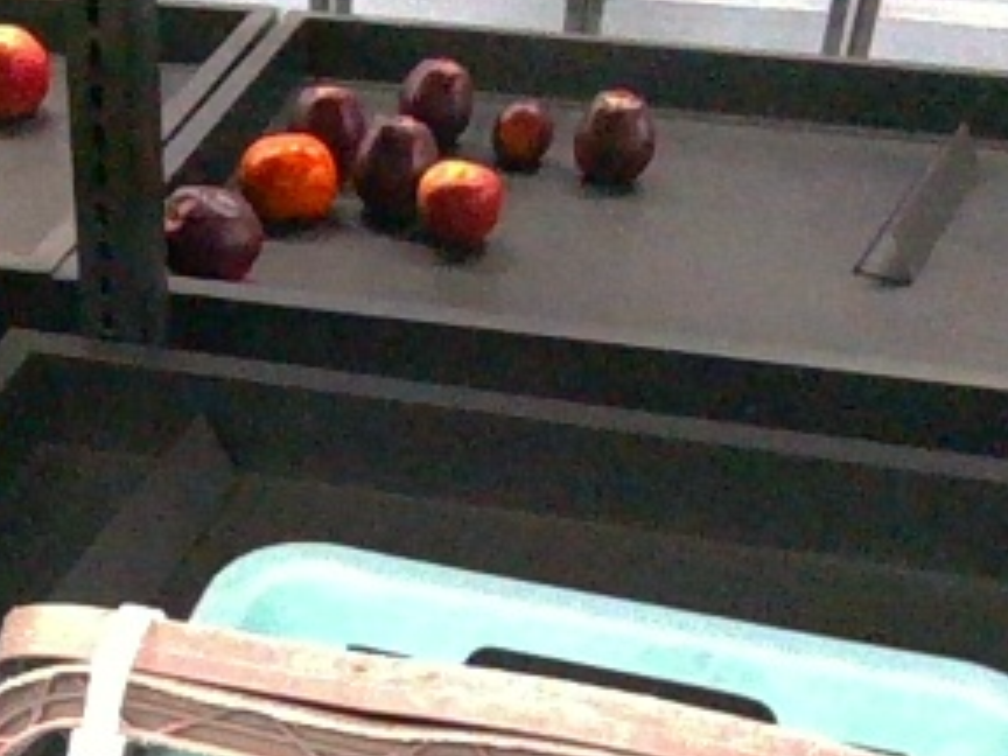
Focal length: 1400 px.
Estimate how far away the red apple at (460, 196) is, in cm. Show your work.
Real size ~ 7.5 cm
Endpoints: (460, 162), (460, 250)
Size in pixels = 250 - 162 = 88 px
Depth = focal length * real size / size in pixels = 1400 * 7.5 / 88 = 119.3 cm
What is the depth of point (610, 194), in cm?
134.1
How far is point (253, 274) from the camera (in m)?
1.160
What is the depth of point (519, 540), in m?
0.838
